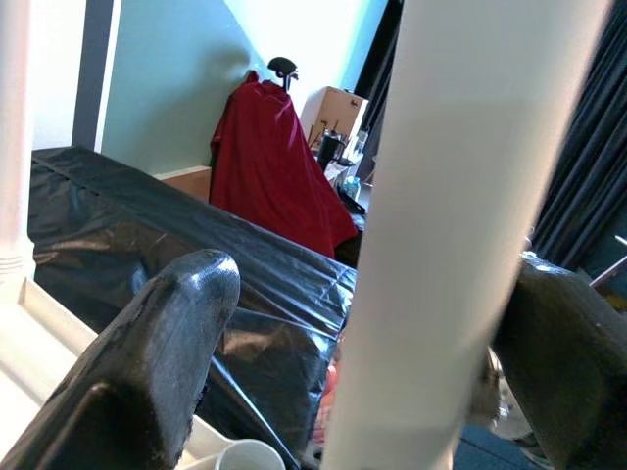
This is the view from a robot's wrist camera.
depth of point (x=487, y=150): 0.066 metres.
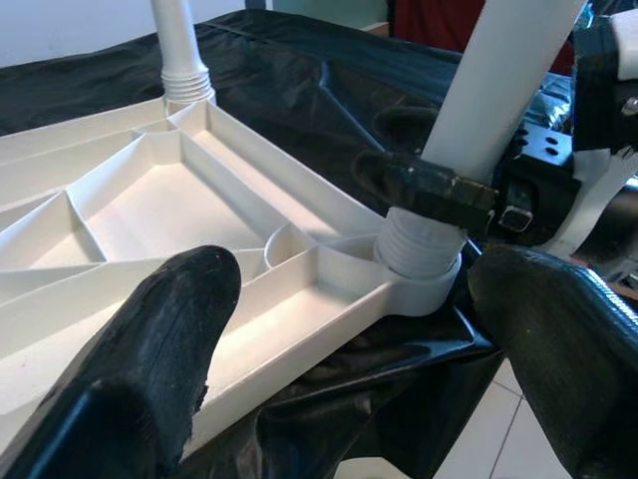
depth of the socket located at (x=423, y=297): 0.252 metres.
